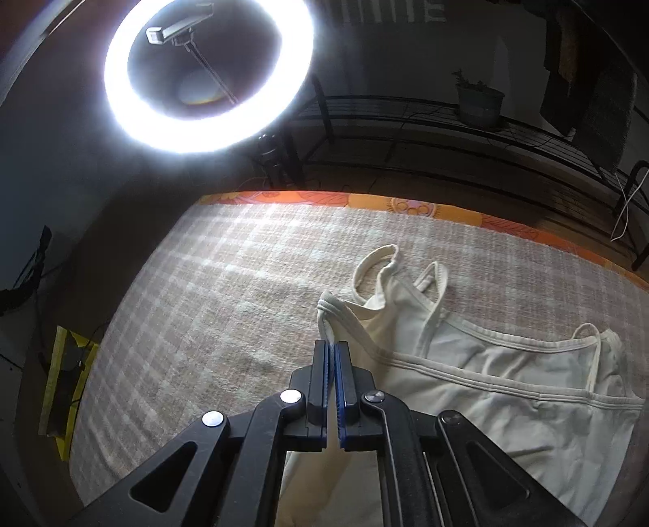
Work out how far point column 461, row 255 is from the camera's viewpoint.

From the viewpoint of this photo, point column 461, row 255 is 0.21 metres away.

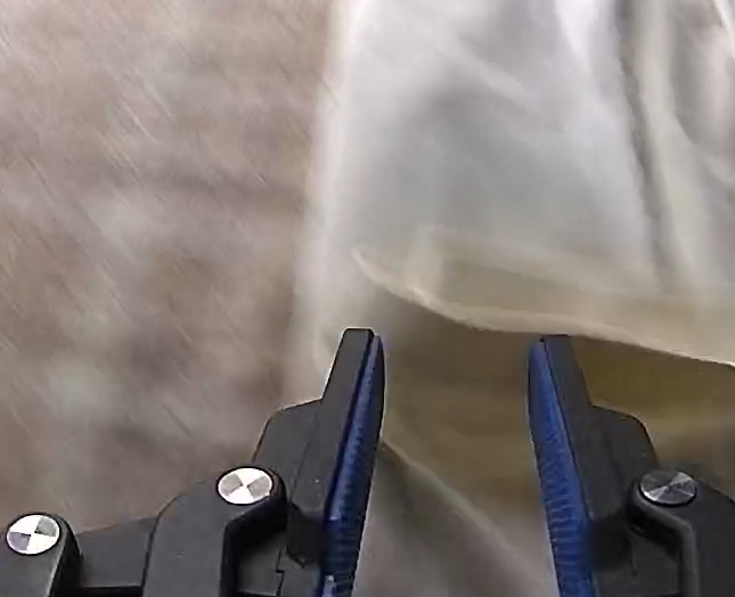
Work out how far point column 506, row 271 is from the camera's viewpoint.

From the viewpoint of this photo, point column 506, row 271 is 0.15 metres away.

